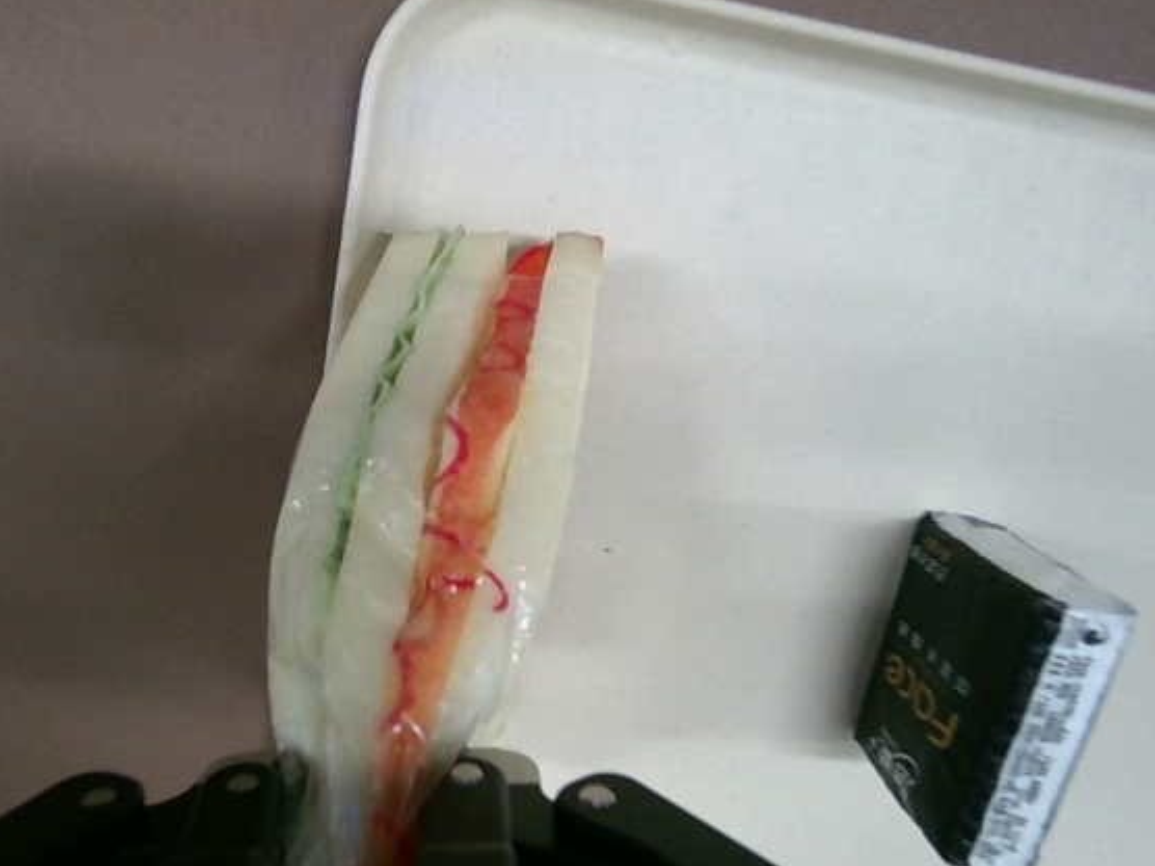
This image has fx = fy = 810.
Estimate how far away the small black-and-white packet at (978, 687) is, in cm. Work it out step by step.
Real size ≈ 7.5 cm
Edges: (919, 827), (1036, 551)
Size in pixels = sqrt((1036 - 919)^2 + (827 - 551)^2) = 300 px
Distance = focal length * real size / size in pixels = 810 * 7.5 / 300 = 20.2 cm
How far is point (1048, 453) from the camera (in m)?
0.224
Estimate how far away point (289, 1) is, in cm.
18.9
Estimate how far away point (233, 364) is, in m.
0.212
